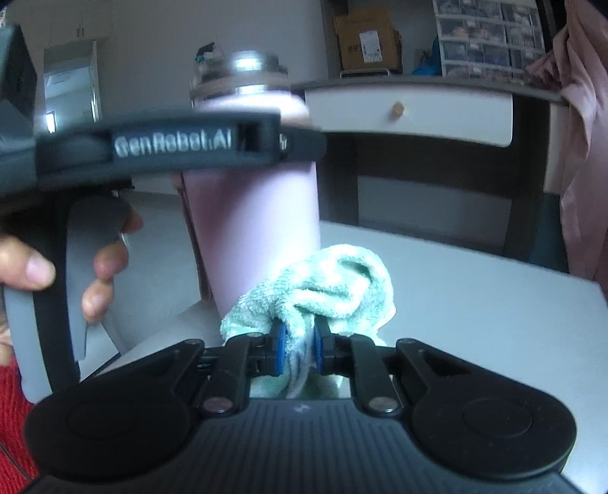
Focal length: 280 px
The depth of pixel <294, 23> is 1.22 meters.
The depth of pixel <72, 231> is 0.10 meters.
The depth of pixel <352, 181> is 1.42 meters.
The depth of pixel <310, 96> is 0.76 meters.
The depth of pixel <178, 230> is 2.05 meters.
The depth of pixel <522, 288> is 0.23 meters.
Relative to the camera, pixel <108, 61> sits at a depth of 2.51 meters.
Straight-line distance, pixel <72, 231> to pixel <178, 230>: 2.13 meters.
